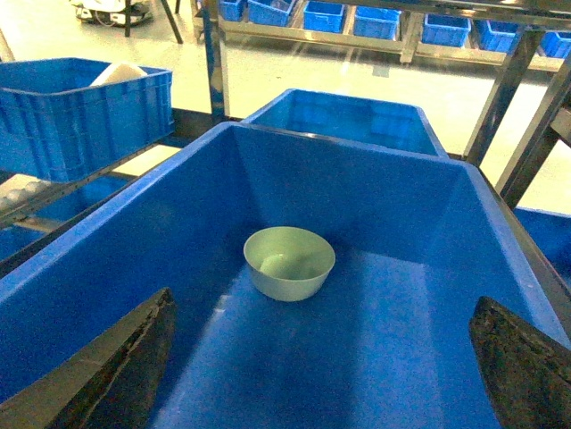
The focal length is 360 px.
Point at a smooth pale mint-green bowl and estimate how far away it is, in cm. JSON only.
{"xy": [290, 259], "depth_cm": 53.0}
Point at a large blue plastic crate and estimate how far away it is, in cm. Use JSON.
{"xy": [66, 129], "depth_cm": 63.4}
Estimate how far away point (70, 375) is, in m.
0.067
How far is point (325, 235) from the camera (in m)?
0.573
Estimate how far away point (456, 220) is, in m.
0.451
